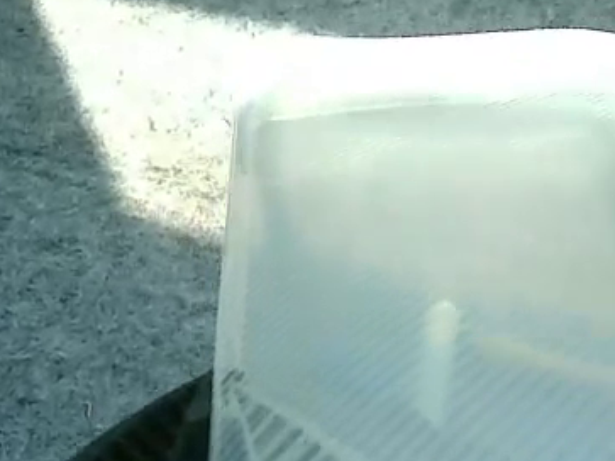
**Give an estimate of the distance between the surface at column 68, row 417 and the surface at column 400, row 394. (in millimetres)**
around 104 millimetres

**Give an estimate of the distance between the surface at column 531, row 36 and the surface at column 544, row 58. (in millimetres)**
around 19 millimetres

**Give an estimate of the distance between the surface at column 476, row 12 and the surface at column 444, row 177. (in millimetres)**
around 74 millimetres

